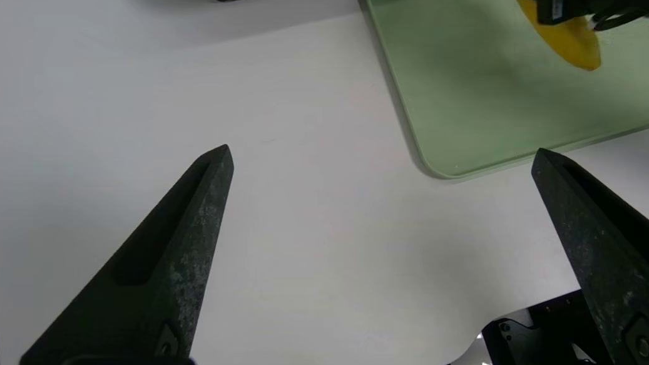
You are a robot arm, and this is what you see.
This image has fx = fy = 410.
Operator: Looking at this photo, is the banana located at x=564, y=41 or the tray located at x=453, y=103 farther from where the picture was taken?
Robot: tray
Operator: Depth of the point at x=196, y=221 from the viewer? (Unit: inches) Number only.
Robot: 3.7
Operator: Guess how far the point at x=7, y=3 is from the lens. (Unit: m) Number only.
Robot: 0.472
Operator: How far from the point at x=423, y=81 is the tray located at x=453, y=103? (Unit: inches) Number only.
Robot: 1.7
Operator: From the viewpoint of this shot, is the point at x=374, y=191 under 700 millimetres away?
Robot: yes
